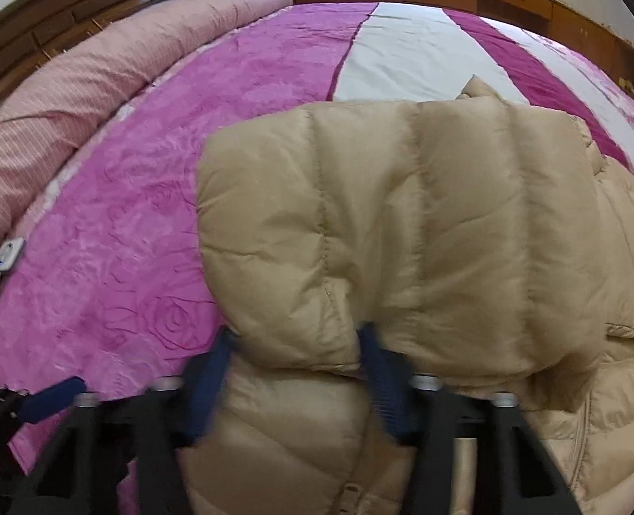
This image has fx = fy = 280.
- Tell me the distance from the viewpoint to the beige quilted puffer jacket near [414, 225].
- 104 millimeters
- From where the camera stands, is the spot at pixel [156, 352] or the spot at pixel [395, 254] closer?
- the spot at pixel [395, 254]
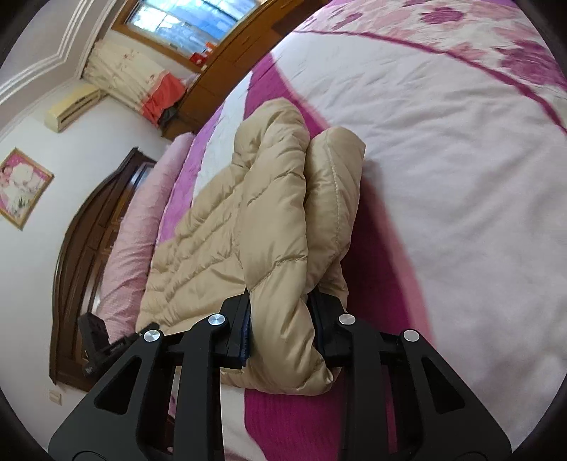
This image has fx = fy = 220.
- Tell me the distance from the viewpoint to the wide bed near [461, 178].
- 119 millimeters
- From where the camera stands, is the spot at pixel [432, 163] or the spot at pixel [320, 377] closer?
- the spot at pixel [320, 377]
